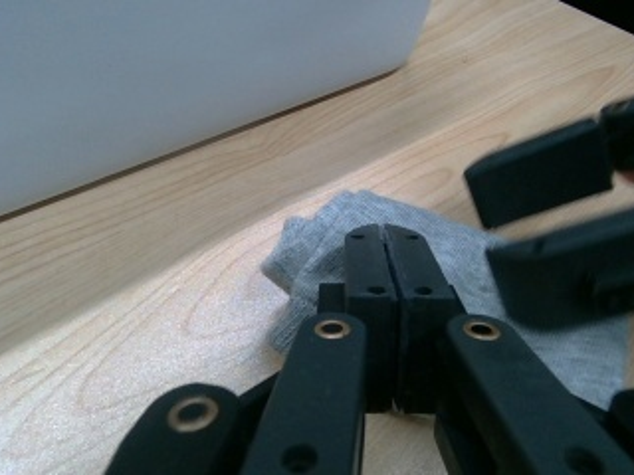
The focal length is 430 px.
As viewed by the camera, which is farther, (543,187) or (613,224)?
(543,187)

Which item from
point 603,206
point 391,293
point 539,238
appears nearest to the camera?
point 391,293

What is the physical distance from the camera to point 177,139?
160 millimetres

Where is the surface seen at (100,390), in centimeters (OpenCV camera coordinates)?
(-5.4, 3.8, 10.9)

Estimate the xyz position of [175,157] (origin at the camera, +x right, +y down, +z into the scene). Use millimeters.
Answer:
(-53, -30, 166)

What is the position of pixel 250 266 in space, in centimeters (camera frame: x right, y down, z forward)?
(-2.1, 0.9, 13.8)

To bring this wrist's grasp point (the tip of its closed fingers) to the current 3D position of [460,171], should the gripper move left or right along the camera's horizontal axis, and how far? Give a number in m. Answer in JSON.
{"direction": "right", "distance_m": 0.047}

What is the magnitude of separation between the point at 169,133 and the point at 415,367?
12.2 cm

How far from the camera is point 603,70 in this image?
275mm

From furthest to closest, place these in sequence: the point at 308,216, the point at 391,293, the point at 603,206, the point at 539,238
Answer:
the point at 603,206, the point at 308,216, the point at 539,238, the point at 391,293

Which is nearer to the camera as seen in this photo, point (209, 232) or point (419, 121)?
point (209, 232)

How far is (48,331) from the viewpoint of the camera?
11.7 cm

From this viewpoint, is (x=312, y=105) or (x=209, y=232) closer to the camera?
(x=209, y=232)

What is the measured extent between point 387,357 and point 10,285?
0.109m

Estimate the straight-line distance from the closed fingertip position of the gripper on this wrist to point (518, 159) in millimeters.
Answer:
51

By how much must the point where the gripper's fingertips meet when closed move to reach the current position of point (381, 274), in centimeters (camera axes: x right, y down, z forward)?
(-0.3, 0.0, -2.8)

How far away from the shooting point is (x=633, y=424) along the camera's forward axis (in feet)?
0.170

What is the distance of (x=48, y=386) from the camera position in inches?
4.25

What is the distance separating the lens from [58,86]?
0.119 m

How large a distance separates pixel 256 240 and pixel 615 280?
0.335ft

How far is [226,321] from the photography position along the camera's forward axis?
0.125 m

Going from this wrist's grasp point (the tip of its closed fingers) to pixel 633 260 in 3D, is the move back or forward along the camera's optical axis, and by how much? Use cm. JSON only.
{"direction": "back", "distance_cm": 2.2}

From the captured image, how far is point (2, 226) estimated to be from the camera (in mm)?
136

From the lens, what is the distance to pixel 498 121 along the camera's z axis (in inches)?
8.46

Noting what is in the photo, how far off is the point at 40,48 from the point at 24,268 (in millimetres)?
61
